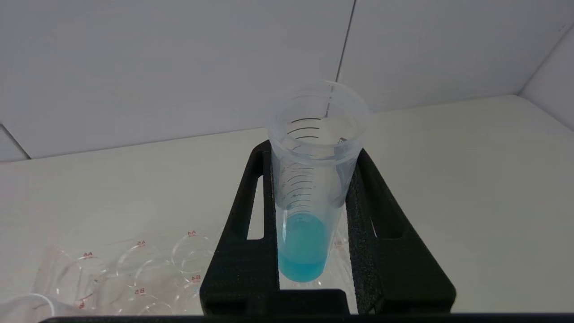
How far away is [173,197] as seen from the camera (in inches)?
13.16

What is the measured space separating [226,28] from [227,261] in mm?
294

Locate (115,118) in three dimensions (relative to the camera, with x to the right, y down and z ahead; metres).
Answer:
(-0.204, -0.049, 0.348)

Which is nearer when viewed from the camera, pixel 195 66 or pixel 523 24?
pixel 195 66

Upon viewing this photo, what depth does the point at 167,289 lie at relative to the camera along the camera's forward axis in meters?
0.265

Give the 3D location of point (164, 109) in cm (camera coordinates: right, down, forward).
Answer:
(-14.9, -6.2, 35.9)

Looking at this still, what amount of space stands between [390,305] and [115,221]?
0.321 meters

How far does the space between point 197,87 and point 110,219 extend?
0.579ft

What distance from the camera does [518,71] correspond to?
1.659 ft

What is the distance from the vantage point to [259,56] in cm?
34.5

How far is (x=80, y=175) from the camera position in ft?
1.127

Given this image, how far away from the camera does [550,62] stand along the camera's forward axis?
0.493 m

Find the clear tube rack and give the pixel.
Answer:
(134, 278)

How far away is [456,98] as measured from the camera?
0.508 meters

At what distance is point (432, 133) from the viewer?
1.491 feet

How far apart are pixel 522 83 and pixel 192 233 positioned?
62.7 centimetres

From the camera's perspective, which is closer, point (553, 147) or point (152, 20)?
point (152, 20)

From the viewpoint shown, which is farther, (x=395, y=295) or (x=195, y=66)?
(x=195, y=66)
